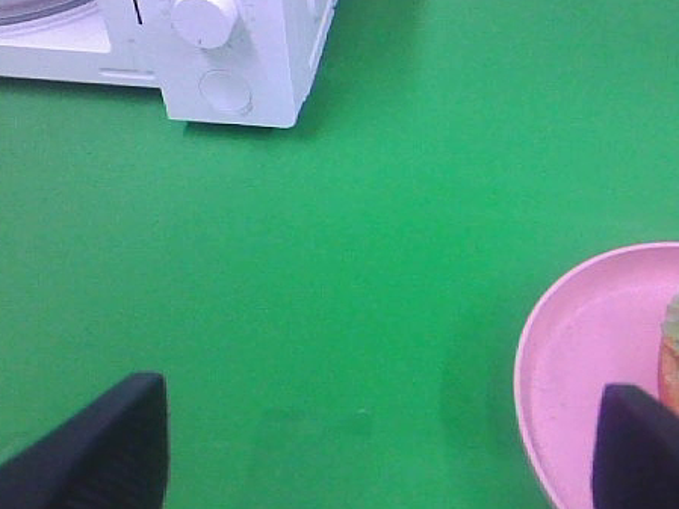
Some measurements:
**Question:** Is the round pink plate seen at (585, 354) in front of the spot at pixel (297, 169), as seen from the camera?
**Answer:** Yes

**Question:** Which has more distance from the camera: the spot at pixel (203, 215) or the spot at pixel (421, 496)?
**Answer:** spot at pixel (203, 215)

**Question:** Between the spot at pixel (575, 323) and the round pink plate seen at (585, 354), how far is it, in centimeters? No need to be exact. Digits only.
**Answer:** 2

**Question:** Of the spot at pixel (646, 272) and the spot at pixel (573, 189), which sits deeper in the scene?
**Answer:** spot at pixel (573, 189)

**Question:** Would the spot at pixel (575, 323) be more than 21 cm from the camera in this shot?
**Answer:** Yes

**Question:** Give me the depth of the spot at pixel (395, 305). (Unit: centimeters) No need to be exact. Digits only.
**Answer:** 45

